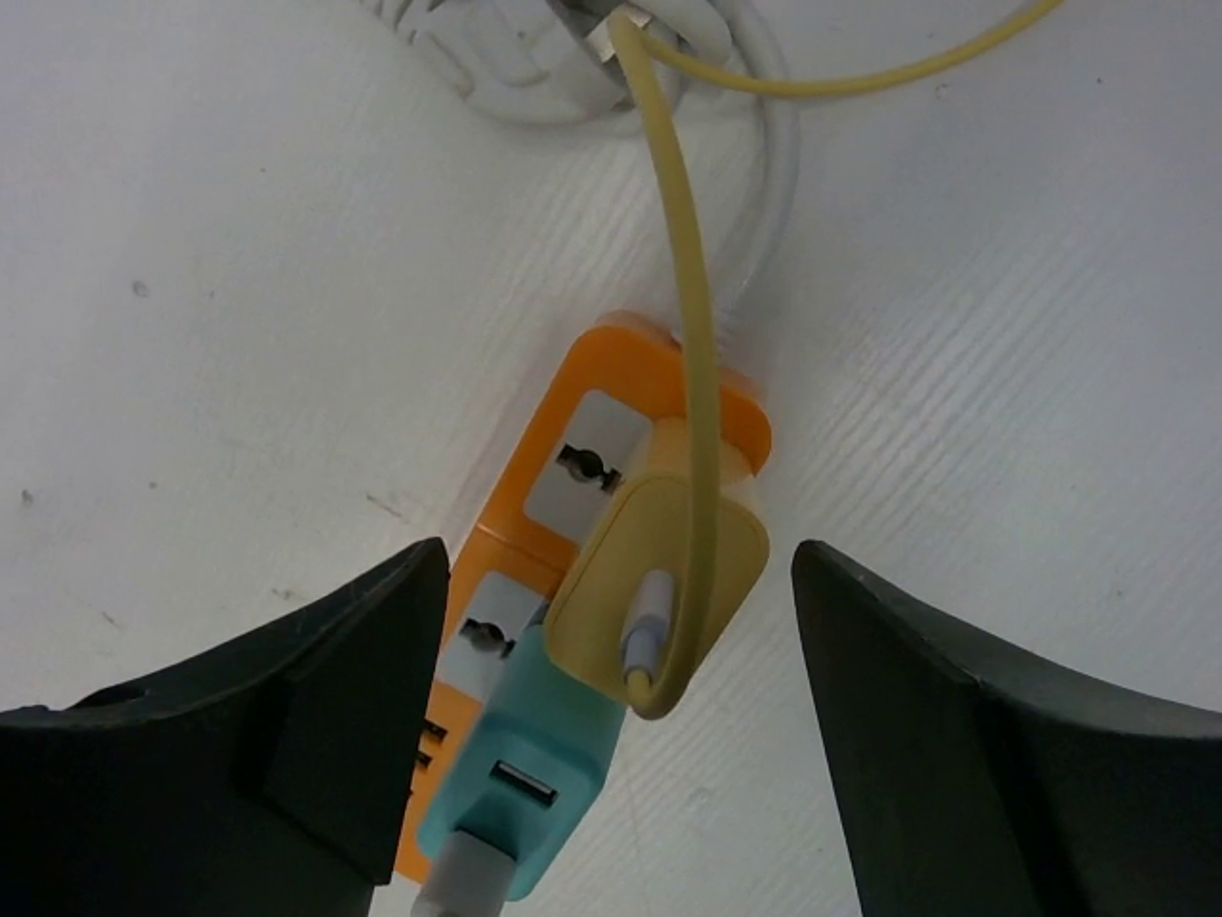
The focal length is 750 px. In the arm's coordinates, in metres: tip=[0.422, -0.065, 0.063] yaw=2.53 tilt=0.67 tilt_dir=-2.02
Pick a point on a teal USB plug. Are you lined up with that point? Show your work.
Teal USB plug: pixel (527, 772)
Spot straight below the gripper: (619, 560)
Gap right in the picture ≈ -0.011 m
Gap up in the picture ≈ -0.028 m
Picture right, in the arm's axes = (cos(yaw), sin(yaw)) = (cos(2.53), sin(2.53)) = (-0.819, 0.574)
Picture up, in the arm's axes = (-sin(yaw), cos(yaw)) = (-0.574, -0.819)
Move = gap right × picture right + gap up × picture up = -0.011 × (-0.819, 0.574) + (-0.028) × (-0.574, -0.819) = (0.025, 0.017) m
Target = tip + move = (0.422, -0.065) + (0.025, 0.017) = (0.447, -0.048) m
Length of the move = √(0.025² + 0.017²) = 0.030 m
Lined up (within 0.02 m)? 0.030 ≥ 0.02, so no
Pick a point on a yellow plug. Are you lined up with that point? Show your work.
Yellow plug: pixel (638, 539)
Spot straight below the gripper: (619, 560)
Gap right in the picture ≈ 0.007 m
Gap up in the picture ≈ 0.013 m
Picture right, in the arm's axes = (cos(yaw), sin(yaw)) = (cos(2.53), sin(2.53)) = (-0.819, 0.574)
Picture up, in the arm's axes = (-sin(yaw), cos(yaw)) = (-0.574, -0.819)
Move = gap right × picture right + gap up × picture up = 0.007 × (-0.819, 0.574) + 0.013 × (-0.574, -0.819) = (-0.013, -0.007) m
Target = tip + move = (0.422, -0.065) + (-0.013, -0.007) = (0.409, -0.072) m
Length of the move = √((-0.013)² + (-0.007)²) = 0.015 m
Lined up (within 0.02 m)? 0.015 < 0.02, so yes
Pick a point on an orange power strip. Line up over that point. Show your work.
Orange power strip: pixel (625, 358)
Spot straight below the gripper: (619, 560)
Gap right in the picture ≈ 0.000 m
Gap up in the picture ≈ 0.039 m
Picture right, in the arm's axes = (cos(yaw), sin(yaw)) = (cos(2.53), sin(2.53)) = (-0.819, 0.574)
Picture up, in the arm's axes = (-sin(yaw), cos(yaw)) = (-0.574, -0.819)
Move = gap right × picture right + gap up × picture up = 0.000 × (-0.819, 0.574) + 0.039 × (-0.574, -0.819) = (-0.022, -0.032) m
Target = tip + move = (0.422, -0.065) + (-0.022, -0.032) = (0.400, -0.097) m
Length of the move = √((-0.022)² + (-0.032)²) = 0.039 m
Lined up before the move (within 0.02 m)? 0.039 ≥ 0.02, so no
